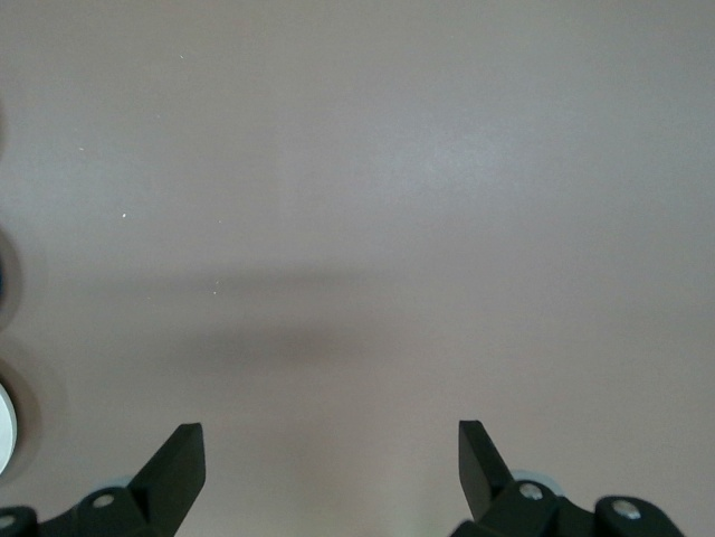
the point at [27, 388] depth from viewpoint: 0.626 m.
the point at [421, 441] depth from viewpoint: 0.618 m.
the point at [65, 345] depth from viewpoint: 0.616 m.
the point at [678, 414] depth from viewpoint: 0.599 m.
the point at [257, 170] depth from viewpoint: 0.573 m.
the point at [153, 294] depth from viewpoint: 0.601 m.
